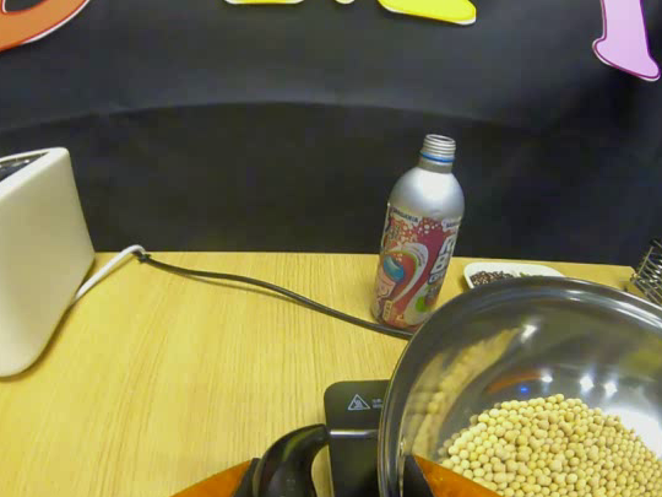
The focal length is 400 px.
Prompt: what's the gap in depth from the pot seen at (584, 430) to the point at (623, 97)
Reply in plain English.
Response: Taking the pot seen at (584, 430) as the reference, the point at (623, 97) is farther away by 29.7 cm.

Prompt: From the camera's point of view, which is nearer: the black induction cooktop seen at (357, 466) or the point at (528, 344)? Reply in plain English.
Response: The nearer to the camera, of the black induction cooktop seen at (357, 466) and the point at (528, 344), is the black induction cooktop seen at (357, 466).

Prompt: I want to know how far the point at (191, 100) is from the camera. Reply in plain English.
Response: The depth of the point at (191, 100) is 43.7 cm.

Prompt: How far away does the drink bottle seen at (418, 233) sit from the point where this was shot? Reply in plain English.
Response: From where the picture was taken, the drink bottle seen at (418, 233) is about 28.4 cm away.

